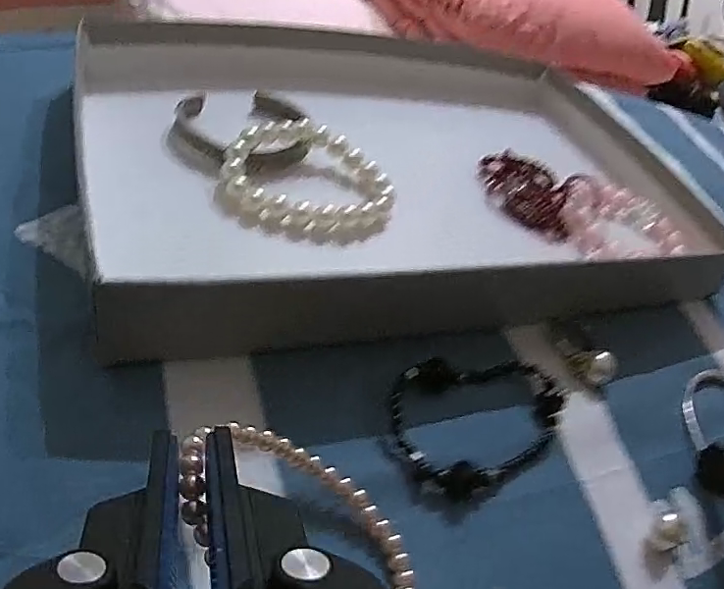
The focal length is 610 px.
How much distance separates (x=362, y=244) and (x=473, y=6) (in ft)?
3.639

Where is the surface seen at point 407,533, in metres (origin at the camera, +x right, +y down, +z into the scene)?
(0.015, 0.065, 0.159)

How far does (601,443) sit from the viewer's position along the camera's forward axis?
0.205 metres

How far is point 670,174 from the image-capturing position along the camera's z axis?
1.090 ft

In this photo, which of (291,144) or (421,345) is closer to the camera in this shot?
(421,345)

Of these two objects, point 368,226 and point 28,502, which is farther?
point 368,226

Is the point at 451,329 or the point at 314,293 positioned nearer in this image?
the point at 314,293

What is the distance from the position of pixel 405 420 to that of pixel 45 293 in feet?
0.408

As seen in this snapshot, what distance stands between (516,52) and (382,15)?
41.5 cm

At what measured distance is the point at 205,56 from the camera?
307mm

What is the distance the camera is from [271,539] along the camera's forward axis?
8.2cm

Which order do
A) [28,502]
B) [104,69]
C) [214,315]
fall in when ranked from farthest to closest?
[104,69], [214,315], [28,502]

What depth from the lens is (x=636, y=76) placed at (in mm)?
1362

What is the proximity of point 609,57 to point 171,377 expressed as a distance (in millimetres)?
1440

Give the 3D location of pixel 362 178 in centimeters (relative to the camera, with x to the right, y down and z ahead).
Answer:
(0.1, -5.1, 26.8)

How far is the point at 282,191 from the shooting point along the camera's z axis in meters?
0.254

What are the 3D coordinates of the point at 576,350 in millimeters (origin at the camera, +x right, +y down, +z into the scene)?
(88, 22, 233)

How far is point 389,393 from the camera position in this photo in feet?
0.615

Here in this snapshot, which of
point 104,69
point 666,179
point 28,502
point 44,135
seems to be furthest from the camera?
point 666,179

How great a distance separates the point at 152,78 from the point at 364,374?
20.5 cm

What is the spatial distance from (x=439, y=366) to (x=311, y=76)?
0.688 ft

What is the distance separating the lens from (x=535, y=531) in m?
0.171

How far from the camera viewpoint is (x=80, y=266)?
0.633ft
